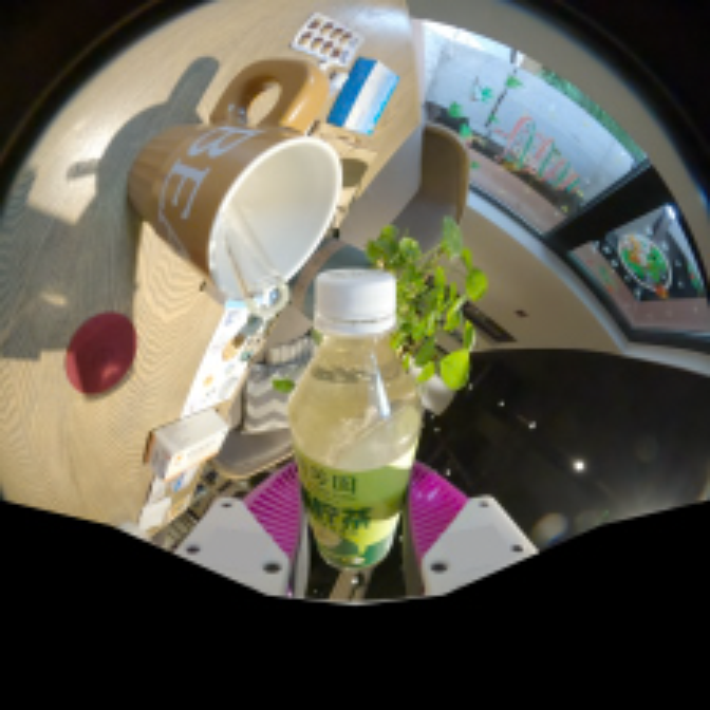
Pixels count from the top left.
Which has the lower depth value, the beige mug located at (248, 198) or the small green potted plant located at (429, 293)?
The beige mug.
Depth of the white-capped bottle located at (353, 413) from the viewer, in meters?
0.087 meters.
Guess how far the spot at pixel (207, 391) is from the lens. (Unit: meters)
0.409 meters.
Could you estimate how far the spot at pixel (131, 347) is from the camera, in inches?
7.9 inches.
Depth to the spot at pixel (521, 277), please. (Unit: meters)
1.751 meters.
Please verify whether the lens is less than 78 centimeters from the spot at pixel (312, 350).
No.
